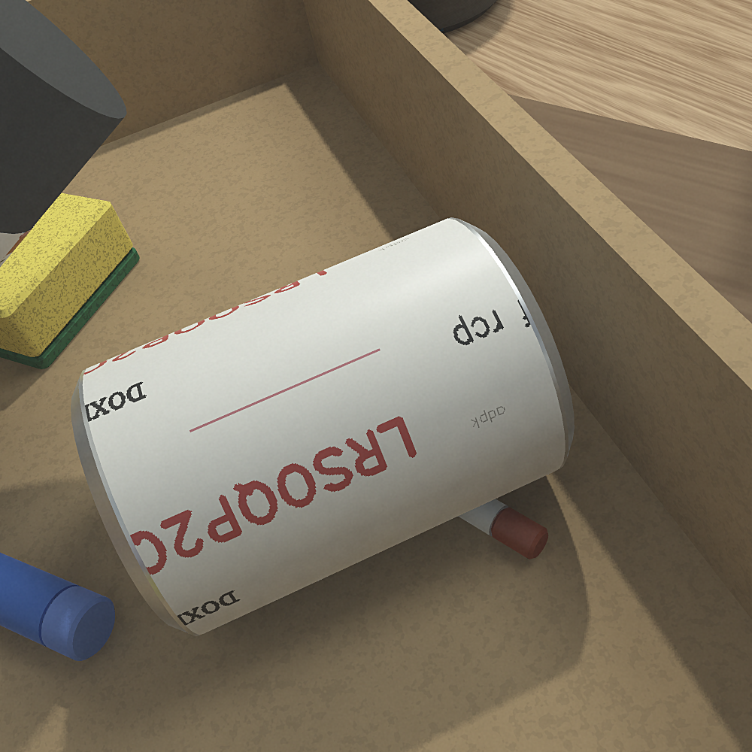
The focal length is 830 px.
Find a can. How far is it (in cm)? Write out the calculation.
Position in the image: (321, 423)
Endpoints: (101, 519), (549, 330)
Apparent size = sqrt((549 - 101)**2 + (519 - 330)**2) = 486 px
Physical size ~ 10.9 cm
Distance from the camera = focal length * physical size / apparent size = 830 * 10.9 / 486 = 18.6 cm
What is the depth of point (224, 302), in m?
0.31
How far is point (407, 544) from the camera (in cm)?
23.4
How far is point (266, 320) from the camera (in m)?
0.20
